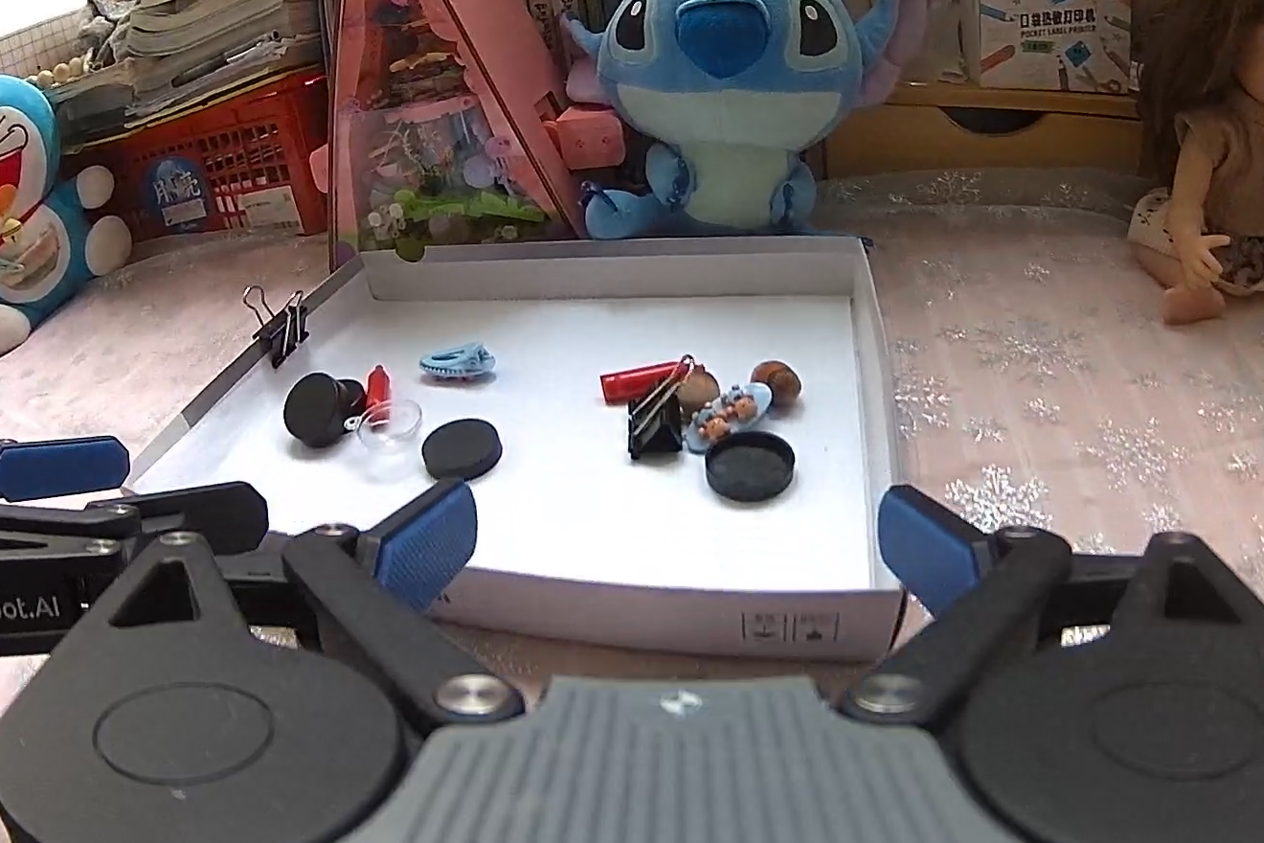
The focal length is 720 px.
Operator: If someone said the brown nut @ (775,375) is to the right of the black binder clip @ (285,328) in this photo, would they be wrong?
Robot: no
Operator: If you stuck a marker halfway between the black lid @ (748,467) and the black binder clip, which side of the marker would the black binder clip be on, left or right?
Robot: left
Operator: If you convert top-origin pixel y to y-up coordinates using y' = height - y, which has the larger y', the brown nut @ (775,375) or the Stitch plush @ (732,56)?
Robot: the Stitch plush
